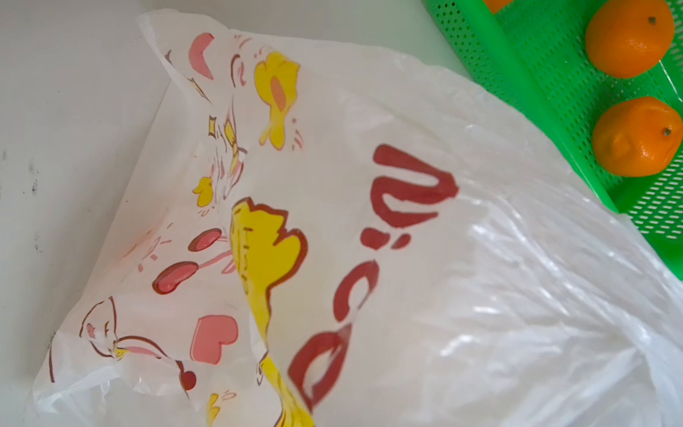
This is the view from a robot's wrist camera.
[request] Can you measure point (16,418) to point (141,226)?
A. 33.7 centimeters
B. 16.5 centimeters
[reply] B
[request] the depth at point (68,305)?
A. 17.6 centimeters
B. 56.7 centimeters
C. 9.8 centimeters
D. 31.6 centimeters
[reply] D
[request] Give me the range from the camera to point (105,185).
A. 11.6 centimeters
B. 32.2 centimeters
C. 53.8 centimeters
D. 19.3 centimeters
[reply] B
[request] Which one is closer up, point (16,418) or point (587,194)?
A. point (587,194)
B. point (16,418)
[reply] A
[request] need distance point (119,150) to point (599,217)
A. 54.1 centimeters
B. 33.2 centimeters
[reply] B
[request] Is point (119,150) further away from the camera than point (599,217)?
A. Yes
B. No
[reply] A
[request] What's the depth to point (141,226)?
A. 32.8 centimeters
B. 19.1 centimeters
C. 11.2 centimeters
[reply] A
